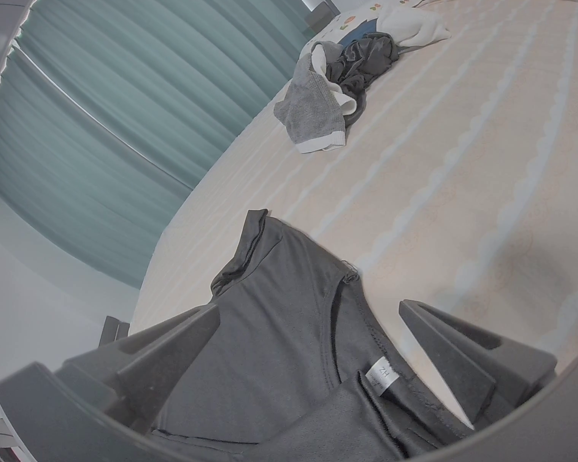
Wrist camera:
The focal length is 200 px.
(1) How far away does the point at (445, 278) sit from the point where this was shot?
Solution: 12.1 centimeters.
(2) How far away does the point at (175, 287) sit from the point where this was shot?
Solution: 54.0 centimeters.
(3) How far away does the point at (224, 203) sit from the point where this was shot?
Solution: 56.3 centimeters.
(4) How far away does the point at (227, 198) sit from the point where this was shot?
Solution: 56.6 centimeters.
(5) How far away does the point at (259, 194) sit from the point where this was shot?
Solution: 41.7 centimeters.
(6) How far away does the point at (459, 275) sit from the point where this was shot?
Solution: 11.4 centimeters.
